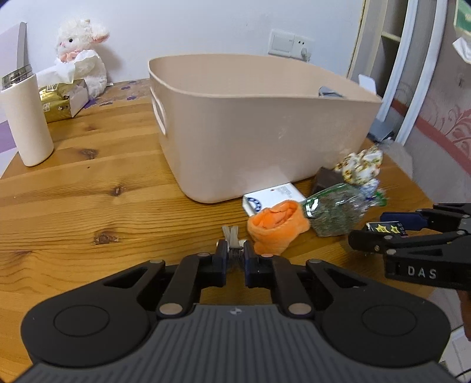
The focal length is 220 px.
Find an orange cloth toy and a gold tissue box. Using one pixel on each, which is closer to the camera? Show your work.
Orange cloth toy: at (275, 226), depth: about 18.2 cm
Gold tissue box: at (62, 100), depth: about 31.9 cm
Comparison: 18.2 < 31.9
Closer: orange cloth toy
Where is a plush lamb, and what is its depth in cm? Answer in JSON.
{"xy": [79, 35], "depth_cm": 31.8}
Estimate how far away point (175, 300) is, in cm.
6.3
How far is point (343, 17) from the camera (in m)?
0.561
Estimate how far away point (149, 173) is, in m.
0.249
